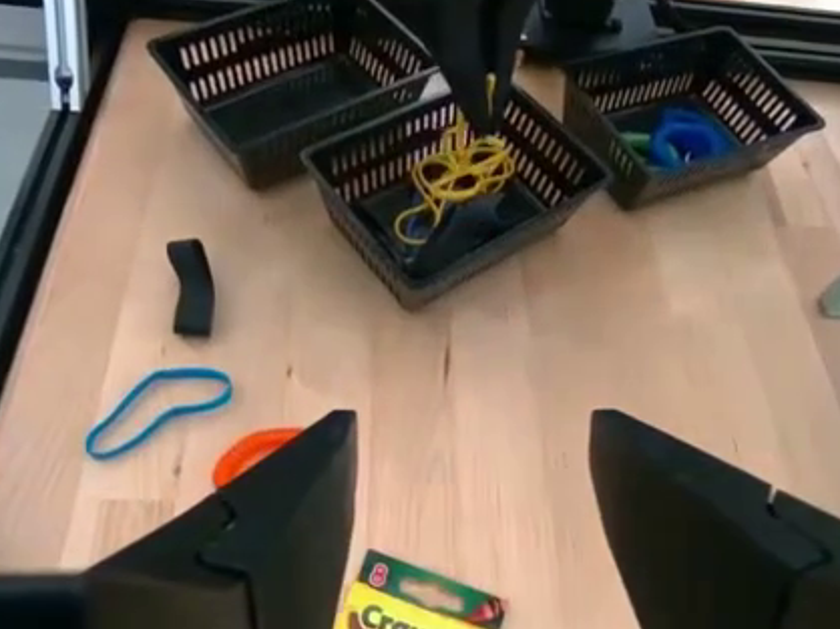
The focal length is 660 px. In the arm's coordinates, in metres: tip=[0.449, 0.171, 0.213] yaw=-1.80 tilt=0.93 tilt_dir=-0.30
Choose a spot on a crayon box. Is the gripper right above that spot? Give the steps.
Crayon box: at (416, 623)
Spot straight below the gripper: (401, 627)
Gap right in the picture ≈ 0.008 m
Gap up in the picture ≈ 0.002 m
Picture right, in the arm's axes = (cos(yaw), sin(yaw)) = (cos(-1.80), sin(-1.80)) = (-0.227, -0.974)
Picture up, in the arm's axes = (-sin(yaw), cos(yaw)) = (0.974, -0.227)
Move = gap right × picture right + gap up × picture up = 0.008 × (-0.227, -0.974) + 0.002 × (0.974, -0.227) = (0.000, -0.008) m
Goal = tip + move = (0.449, 0.171) + (0.000, -0.008) = (0.449, 0.163) m
Distance to move = √(0.000² + (-0.008)²) = 0.008 m
Lined up (within 0.02 m)? 0.008 < 0.02, so yes
